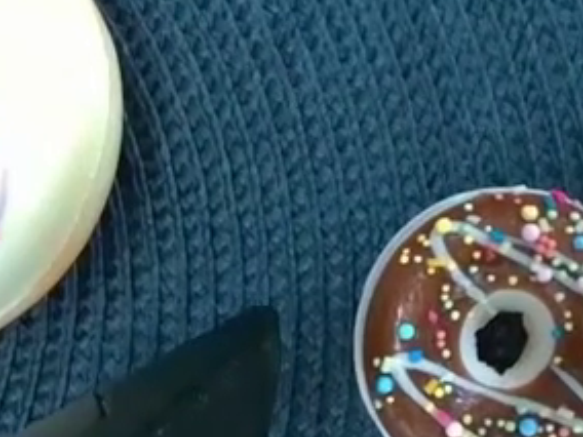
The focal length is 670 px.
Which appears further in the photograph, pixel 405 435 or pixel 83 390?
pixel 83 390

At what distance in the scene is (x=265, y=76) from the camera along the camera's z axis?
4.90 inches

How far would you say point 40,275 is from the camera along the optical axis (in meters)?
0.114

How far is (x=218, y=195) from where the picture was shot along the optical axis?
0.125 m

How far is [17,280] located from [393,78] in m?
0.069

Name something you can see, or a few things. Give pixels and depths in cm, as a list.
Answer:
- brown donut [510, 339]: 9.8 cm

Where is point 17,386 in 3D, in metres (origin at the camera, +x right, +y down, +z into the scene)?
(-0.048, 0.030, 0.131)

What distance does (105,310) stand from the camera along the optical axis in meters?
0.128

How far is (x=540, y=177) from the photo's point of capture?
0.112m

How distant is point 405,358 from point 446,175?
0.035 m

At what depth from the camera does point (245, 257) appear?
12.3 centimetres

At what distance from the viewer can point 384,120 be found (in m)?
0.119

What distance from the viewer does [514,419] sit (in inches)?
3.76

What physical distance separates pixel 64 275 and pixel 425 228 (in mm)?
68

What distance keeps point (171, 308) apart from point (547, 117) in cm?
7.5

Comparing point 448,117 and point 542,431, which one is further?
point 448,117

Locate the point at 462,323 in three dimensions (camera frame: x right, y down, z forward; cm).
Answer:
(2.6, 1.6, 9.8)
